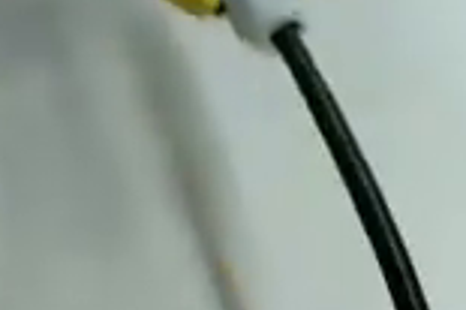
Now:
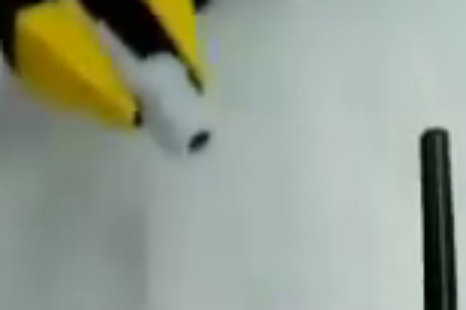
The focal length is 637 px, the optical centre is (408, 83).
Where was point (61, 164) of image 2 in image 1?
out of view
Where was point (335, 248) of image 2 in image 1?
out of view
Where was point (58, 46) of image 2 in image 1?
moved
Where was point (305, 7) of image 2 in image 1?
out of view
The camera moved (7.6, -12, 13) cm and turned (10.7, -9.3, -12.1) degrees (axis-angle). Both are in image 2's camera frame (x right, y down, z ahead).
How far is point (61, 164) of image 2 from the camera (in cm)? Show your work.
Match in image 1: out of view, so can't triangulate
Depth by eye: about 33.9 cm
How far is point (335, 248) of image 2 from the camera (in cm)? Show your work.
Match in image 1: out of view, so can't triangulate
Depth by eye: about 31.7 cm
